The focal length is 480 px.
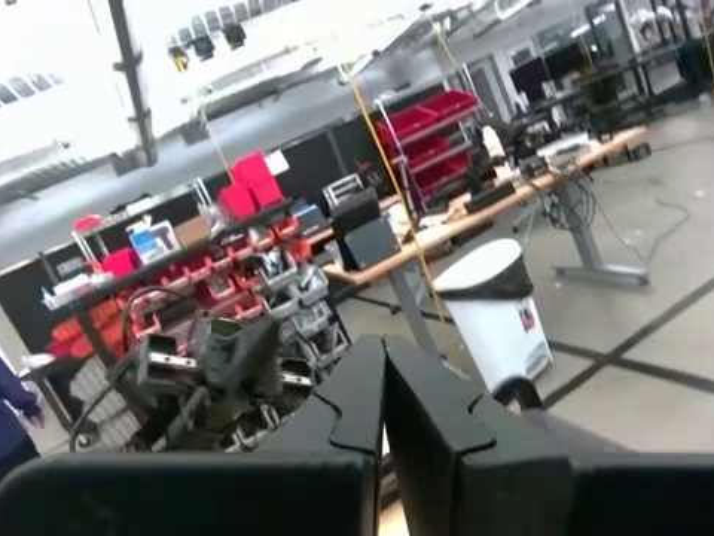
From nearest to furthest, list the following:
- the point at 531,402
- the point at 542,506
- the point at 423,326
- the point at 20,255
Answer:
the point at 542,506, the point at 531,402, the point at 423,326, the point at 20,255

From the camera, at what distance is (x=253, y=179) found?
7.059ft

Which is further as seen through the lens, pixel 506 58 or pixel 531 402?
pixel 506 58

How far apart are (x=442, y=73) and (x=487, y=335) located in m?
3.605

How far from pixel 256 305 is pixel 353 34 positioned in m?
3.463

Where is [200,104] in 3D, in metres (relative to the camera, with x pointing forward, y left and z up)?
(4.521, 1.504, 1.555)

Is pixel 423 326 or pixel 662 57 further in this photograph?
pixel 662 57

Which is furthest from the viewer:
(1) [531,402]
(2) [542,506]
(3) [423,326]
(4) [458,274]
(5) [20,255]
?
(5) [20,255]

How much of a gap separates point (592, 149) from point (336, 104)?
9.420 ft

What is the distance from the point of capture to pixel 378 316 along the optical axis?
12.917 ft

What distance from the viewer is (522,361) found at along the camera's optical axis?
2.220 meters

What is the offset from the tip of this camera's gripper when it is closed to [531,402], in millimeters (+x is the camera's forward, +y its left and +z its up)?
(570, -237, -168)

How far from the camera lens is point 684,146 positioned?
471.3 centimetres

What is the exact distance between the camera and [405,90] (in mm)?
4906

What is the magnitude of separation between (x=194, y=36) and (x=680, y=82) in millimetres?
5004

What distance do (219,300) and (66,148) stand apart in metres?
2.998

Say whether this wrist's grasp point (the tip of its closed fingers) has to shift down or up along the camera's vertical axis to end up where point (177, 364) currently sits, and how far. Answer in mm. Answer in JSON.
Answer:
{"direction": "down", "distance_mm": 69}

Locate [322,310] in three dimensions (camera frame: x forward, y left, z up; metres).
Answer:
(2.263, 0.168, -0.199)

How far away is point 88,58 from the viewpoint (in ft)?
11.210

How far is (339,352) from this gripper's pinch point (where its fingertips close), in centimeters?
220.3

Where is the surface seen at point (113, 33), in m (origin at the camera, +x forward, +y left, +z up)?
(2.532, 1.321, 1.271)

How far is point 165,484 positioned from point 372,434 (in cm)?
3.3

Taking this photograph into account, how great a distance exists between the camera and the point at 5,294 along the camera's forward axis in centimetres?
405.5

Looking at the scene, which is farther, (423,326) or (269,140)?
(269,140)

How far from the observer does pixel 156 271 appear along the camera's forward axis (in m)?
2.087

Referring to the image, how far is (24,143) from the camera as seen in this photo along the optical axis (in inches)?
151.97

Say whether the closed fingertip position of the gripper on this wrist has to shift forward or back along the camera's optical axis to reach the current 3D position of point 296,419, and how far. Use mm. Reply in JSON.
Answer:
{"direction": "back", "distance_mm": 43}
